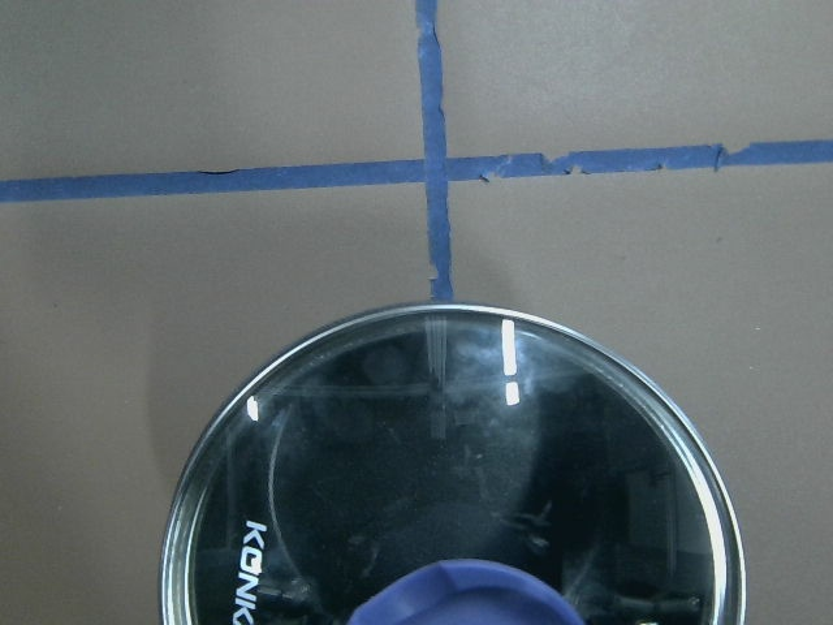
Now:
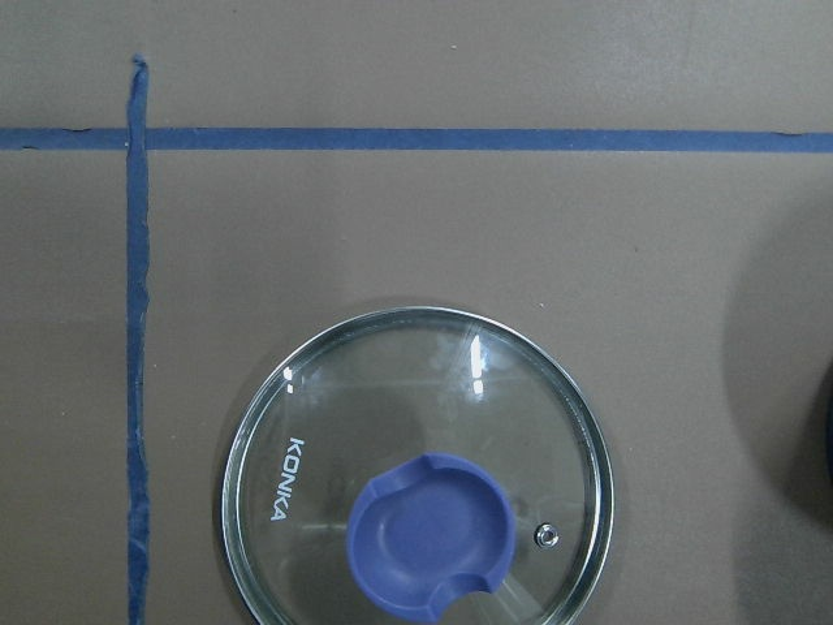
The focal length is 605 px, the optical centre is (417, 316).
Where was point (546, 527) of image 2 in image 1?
out of view
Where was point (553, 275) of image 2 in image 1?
out of view
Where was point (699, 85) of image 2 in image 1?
[111, 128]
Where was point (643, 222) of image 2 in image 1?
[58, 278]
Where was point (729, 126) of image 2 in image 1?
[146, 171]
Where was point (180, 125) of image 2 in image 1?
out of view
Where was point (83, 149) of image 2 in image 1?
out of view
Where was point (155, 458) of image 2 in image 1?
out of view
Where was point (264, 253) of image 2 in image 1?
out of view
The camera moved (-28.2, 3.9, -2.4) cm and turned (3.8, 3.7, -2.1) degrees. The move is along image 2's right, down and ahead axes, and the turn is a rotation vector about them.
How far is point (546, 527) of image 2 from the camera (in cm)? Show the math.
In image 1: out of view, so can't triangulate
Estimated depth ~ 26.2 cm
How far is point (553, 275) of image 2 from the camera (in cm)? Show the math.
In image 1: out of view, so can't triangulate
Estimated depth ~ 28.0 cm
